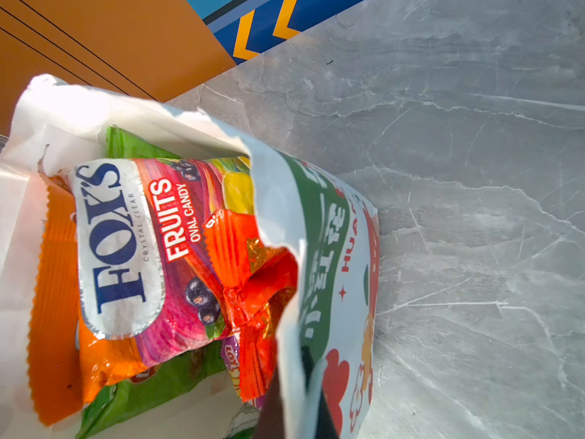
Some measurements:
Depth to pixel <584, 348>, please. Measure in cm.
~21.3 centimetres
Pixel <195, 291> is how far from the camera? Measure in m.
~0.133 metres
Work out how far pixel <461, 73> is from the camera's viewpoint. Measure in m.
~0.297 metres
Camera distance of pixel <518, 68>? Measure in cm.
~27.4 centimetres
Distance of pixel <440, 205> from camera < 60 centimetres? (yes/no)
yes
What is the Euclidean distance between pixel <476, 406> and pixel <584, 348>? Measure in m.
~0.097 metres
